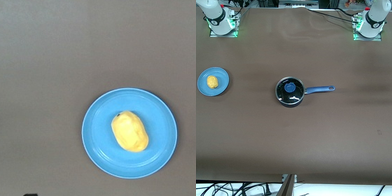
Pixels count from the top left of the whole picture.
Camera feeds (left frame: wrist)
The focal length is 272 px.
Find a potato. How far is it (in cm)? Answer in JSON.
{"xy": [129, 131], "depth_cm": 52.9}
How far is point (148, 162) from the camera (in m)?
0.58
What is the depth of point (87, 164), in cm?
60.0
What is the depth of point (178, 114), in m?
0.56
